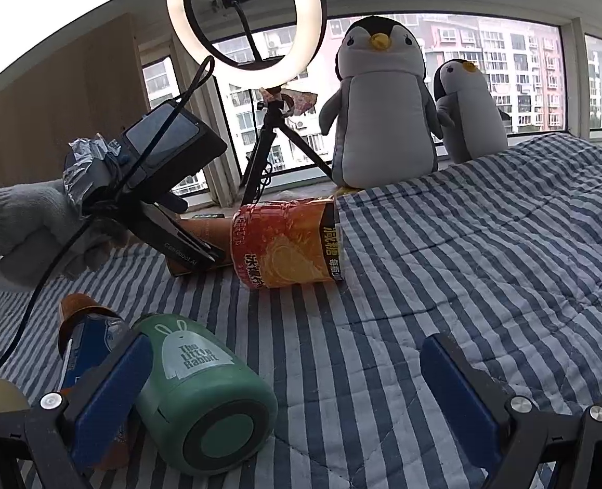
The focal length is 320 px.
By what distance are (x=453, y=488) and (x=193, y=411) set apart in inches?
5.73

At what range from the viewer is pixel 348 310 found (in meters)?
0.271

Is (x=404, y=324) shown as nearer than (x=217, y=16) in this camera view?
Yes

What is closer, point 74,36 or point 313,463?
point 313,463

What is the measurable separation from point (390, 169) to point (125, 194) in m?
0.390

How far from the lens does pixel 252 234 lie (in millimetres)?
279

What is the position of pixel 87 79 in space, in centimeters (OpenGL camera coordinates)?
(-36.5, 28.5, -40.7)

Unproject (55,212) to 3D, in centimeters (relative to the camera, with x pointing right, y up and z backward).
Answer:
(-18.5, 2.4, -18.9)

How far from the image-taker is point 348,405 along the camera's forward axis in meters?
0.189

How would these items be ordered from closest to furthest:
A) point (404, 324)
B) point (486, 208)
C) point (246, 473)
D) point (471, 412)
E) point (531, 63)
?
point (471, 412), point (246, 473), point (404, 324), point (486, 208), point (531, 63)

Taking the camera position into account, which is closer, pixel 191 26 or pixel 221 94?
pixel 191 26

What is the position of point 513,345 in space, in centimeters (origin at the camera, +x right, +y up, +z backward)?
(15.9, -7.5, -19.1)

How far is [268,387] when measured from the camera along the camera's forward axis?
0.545 feet

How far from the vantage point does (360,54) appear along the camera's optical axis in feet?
1.388

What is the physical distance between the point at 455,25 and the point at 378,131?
0.342 meters

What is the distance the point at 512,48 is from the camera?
510 millimetres

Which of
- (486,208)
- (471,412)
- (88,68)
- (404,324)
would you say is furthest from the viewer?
(88,68)

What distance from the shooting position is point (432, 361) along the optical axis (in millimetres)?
98

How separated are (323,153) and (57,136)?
49.8cm

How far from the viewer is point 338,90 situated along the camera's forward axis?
486 millimetres

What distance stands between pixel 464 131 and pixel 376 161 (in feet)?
0.580

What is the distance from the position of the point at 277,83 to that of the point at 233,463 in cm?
42.1

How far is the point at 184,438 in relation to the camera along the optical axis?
132 millimetres
